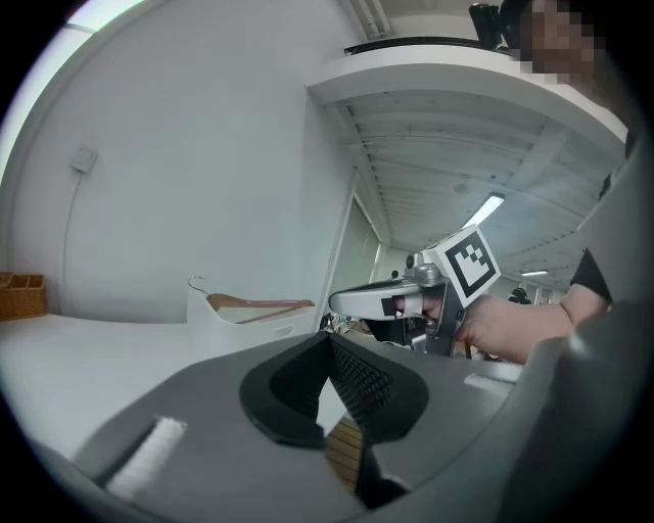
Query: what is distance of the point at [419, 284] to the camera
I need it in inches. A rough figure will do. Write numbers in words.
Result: Five inches
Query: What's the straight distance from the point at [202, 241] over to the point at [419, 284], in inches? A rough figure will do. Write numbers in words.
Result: Thirty-two inches
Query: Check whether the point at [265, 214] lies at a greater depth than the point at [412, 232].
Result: No
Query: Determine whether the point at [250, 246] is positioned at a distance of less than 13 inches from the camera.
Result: No
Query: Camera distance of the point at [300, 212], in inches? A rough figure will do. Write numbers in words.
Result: Forty-six inches
